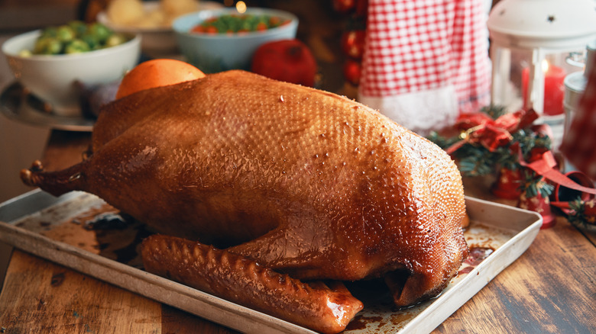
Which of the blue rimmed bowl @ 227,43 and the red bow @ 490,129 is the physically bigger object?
the blue rimmed bowl
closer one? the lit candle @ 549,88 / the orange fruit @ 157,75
the orange fruit
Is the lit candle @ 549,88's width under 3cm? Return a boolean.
false
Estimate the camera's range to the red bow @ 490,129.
110.3cm
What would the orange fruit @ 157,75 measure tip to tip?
9.9cm
